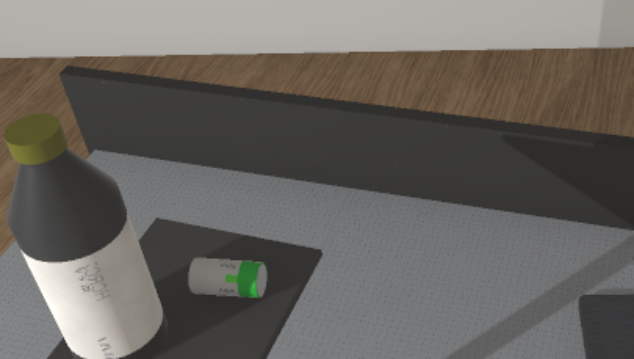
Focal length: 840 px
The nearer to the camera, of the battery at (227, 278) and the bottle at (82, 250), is the bottle.
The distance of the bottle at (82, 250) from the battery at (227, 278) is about 12.3 cm.
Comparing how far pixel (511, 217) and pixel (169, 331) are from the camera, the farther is pixel (511, 217).
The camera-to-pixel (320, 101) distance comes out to 102.9 cm.
